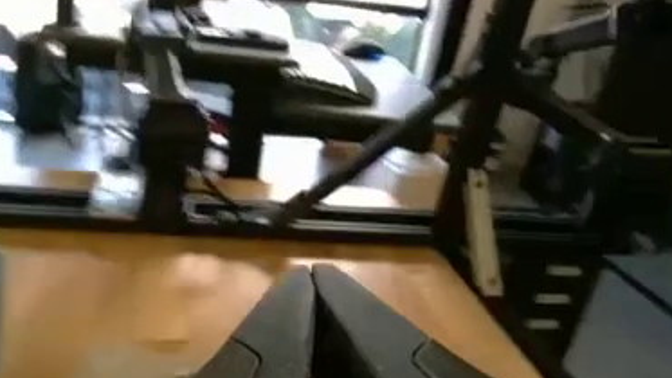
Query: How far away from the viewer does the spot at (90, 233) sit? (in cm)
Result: about 65.1 cm
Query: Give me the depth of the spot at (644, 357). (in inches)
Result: about 92.0 in
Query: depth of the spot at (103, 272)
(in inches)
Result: about 23.0 in
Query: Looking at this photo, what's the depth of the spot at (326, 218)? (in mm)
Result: about 771 mm
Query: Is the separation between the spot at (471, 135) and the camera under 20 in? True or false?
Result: false
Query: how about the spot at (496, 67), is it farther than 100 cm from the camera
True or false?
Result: false
